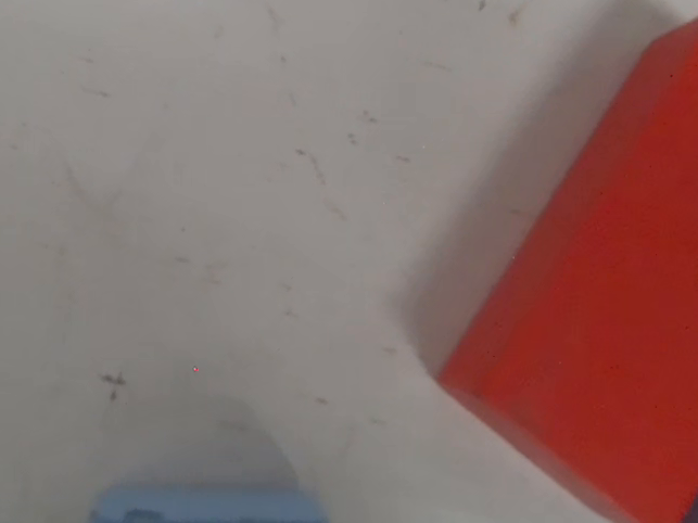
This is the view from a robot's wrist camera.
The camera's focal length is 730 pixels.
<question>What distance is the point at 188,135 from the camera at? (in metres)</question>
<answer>0.10 metres</answer>
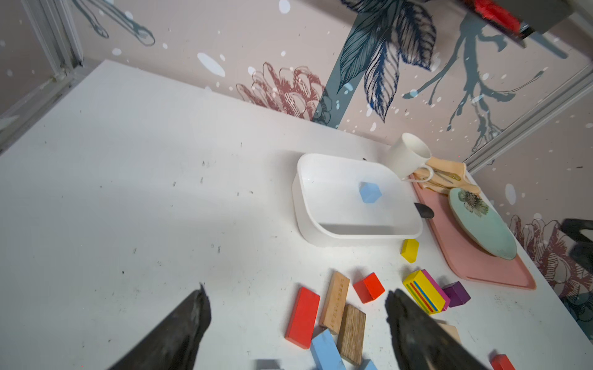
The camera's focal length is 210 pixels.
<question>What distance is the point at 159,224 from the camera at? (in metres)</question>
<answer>0.29 metres</answer>
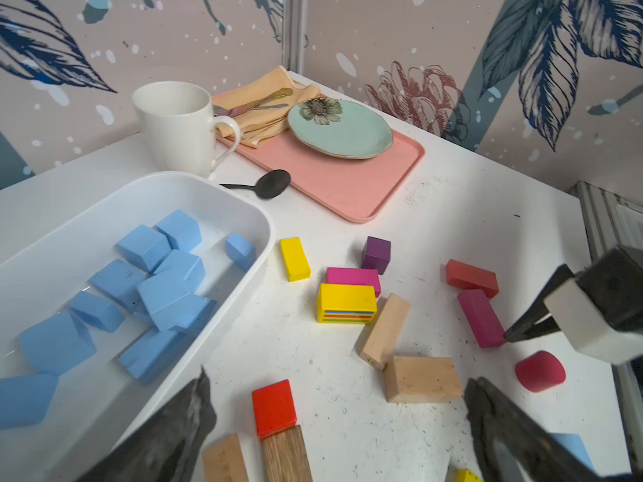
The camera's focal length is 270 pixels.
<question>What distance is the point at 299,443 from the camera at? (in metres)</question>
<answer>0.21 metres</answer>
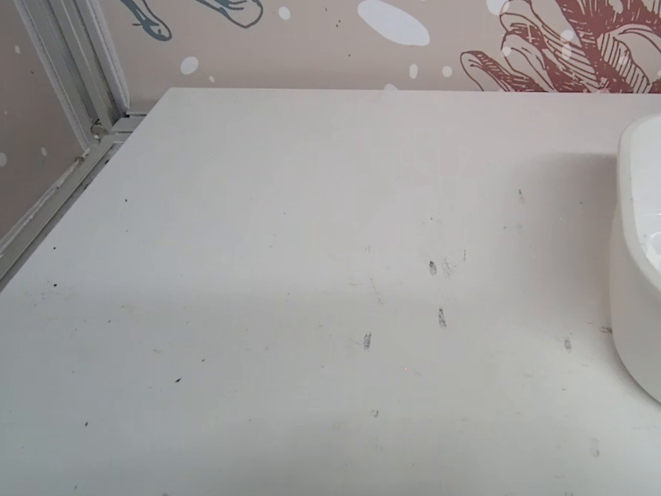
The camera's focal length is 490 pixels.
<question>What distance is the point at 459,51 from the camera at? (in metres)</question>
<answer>0.43 metres</answer>
